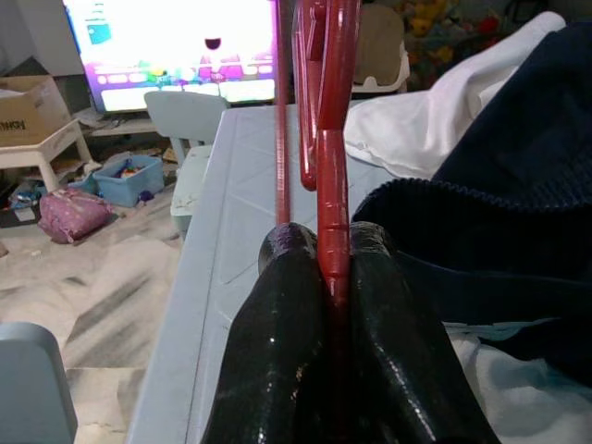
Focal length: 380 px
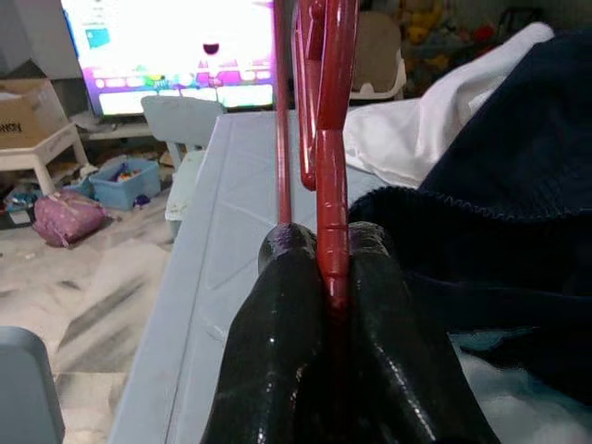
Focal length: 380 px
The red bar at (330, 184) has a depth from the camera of eight centimetres.
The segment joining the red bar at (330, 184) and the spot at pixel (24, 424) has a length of forty-seven centimetres.
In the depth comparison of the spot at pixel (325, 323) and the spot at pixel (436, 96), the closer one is the spot at pixel (325, 323).
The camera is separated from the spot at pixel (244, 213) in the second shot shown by thirty-two centimetres.
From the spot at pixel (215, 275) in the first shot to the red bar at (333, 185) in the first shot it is eighteen centimetres.
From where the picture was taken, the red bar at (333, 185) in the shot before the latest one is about eight centimetres away.
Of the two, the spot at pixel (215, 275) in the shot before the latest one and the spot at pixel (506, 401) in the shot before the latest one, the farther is the spot at pixel (215, 275) in the shot before the latest one.
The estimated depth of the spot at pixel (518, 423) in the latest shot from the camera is fifteen centimetres.
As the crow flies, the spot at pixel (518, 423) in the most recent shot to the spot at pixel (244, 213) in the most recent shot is twenty-three centimetres.
